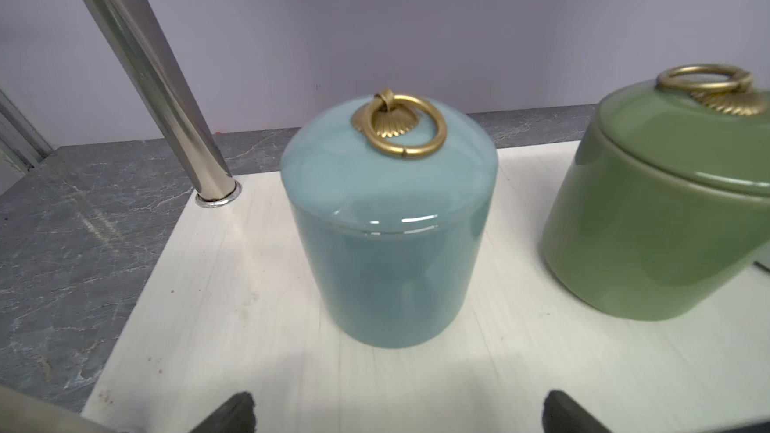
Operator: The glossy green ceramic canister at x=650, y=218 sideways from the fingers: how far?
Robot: Right: 0.09 m
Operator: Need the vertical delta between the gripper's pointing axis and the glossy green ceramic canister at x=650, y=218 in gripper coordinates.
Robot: Up: 0.05 m
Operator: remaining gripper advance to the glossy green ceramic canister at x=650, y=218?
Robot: About 0.04 m
